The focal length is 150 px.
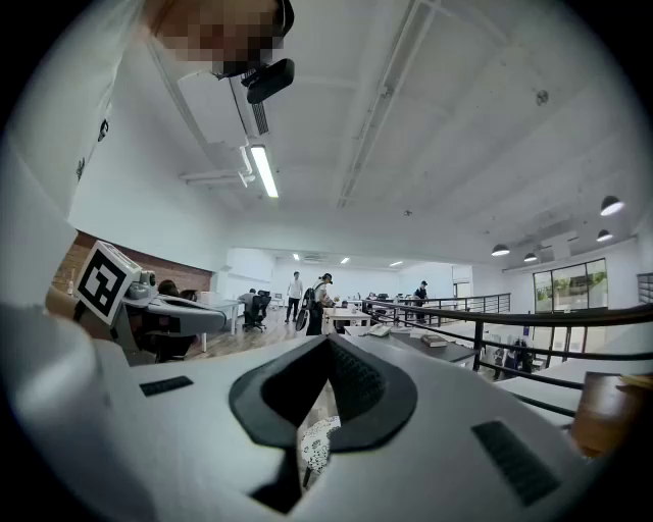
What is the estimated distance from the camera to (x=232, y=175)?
6.569 ft

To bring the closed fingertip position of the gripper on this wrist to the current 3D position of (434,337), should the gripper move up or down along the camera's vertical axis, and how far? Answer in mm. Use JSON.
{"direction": "down", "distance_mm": 640}

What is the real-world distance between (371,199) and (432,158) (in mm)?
1740

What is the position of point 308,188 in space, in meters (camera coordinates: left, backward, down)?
(0.437, -3.240, -1.610)

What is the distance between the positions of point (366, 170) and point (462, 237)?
13.057 feet

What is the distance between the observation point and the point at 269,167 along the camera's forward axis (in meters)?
2.02

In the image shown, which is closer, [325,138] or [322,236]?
[325,138]

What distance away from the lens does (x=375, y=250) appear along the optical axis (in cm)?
392.1

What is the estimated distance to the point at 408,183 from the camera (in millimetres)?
3045

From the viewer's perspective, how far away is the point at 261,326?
401.7 cm

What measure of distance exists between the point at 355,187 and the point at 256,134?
2.40m

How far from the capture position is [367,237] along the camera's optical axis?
12.913 ft

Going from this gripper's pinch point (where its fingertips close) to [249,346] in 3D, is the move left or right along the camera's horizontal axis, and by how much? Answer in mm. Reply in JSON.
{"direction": "left", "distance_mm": 1541}

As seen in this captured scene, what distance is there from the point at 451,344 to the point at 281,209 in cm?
416.5

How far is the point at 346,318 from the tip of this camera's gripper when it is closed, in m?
2.81

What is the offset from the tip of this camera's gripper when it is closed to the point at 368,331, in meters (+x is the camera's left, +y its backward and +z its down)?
(-0.437, -1.412, 0.709)

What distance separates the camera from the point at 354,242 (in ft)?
12.76

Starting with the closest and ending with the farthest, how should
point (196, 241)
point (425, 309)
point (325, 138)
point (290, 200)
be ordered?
point (425, 309), point (325, 138), point (196, 241), point (290, 200)

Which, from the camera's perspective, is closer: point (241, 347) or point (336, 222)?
point (241, 347)

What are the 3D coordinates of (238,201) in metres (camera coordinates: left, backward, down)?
(2.232, -3.374, -1.460)

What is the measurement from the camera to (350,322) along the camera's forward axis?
397.5cm

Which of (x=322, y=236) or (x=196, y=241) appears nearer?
(x=196, y=241)

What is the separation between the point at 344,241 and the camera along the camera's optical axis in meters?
3.86

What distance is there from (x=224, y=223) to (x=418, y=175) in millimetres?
4706

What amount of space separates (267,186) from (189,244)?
6.299 ft

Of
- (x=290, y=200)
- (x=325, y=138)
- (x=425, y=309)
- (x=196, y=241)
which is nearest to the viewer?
(x=425, y=309)

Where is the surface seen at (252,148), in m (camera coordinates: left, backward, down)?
(0.985, -1.629, -1.458)
